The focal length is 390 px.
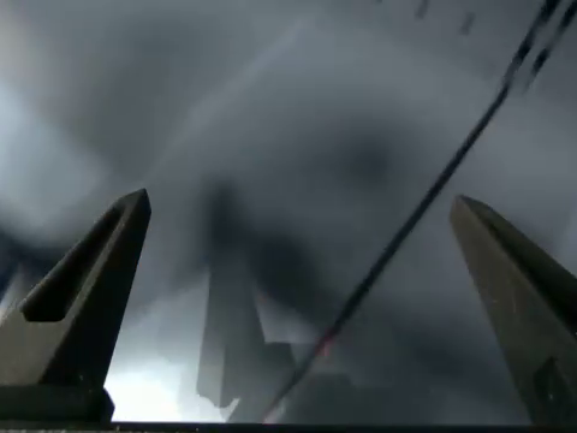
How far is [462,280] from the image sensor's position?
0.526ft

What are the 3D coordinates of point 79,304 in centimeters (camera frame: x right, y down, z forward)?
(-4.1, 1.8, 7.7)

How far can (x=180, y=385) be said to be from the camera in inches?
5.78

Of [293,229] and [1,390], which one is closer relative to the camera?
[1,390]

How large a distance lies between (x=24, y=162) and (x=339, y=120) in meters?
0.165

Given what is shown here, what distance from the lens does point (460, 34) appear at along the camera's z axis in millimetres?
172

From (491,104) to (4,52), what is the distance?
286mm

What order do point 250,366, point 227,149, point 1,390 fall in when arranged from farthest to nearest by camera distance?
1. point 227,149
2. point 250,366
3. point 1,390

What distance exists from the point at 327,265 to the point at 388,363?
45mm

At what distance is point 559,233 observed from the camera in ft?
0.553

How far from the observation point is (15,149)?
20.4 cm

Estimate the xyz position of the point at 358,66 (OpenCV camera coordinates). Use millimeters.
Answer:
(38, -82, 216)

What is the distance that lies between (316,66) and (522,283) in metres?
0.169

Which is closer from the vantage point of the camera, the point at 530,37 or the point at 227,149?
the point at 530,37

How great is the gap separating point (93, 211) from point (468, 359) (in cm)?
17.3

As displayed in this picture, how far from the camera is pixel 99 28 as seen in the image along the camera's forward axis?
248 millimetres

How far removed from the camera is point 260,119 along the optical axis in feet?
0.675

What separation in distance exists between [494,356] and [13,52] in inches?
12.18

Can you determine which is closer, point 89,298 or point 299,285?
point 89,298

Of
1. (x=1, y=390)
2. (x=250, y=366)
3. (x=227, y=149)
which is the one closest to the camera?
(x=1, y=390)

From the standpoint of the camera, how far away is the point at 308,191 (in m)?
0.184

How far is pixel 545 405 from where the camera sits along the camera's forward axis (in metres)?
0.081

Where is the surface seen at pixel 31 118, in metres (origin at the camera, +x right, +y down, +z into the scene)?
(-0.144, -0.055, 0.214)
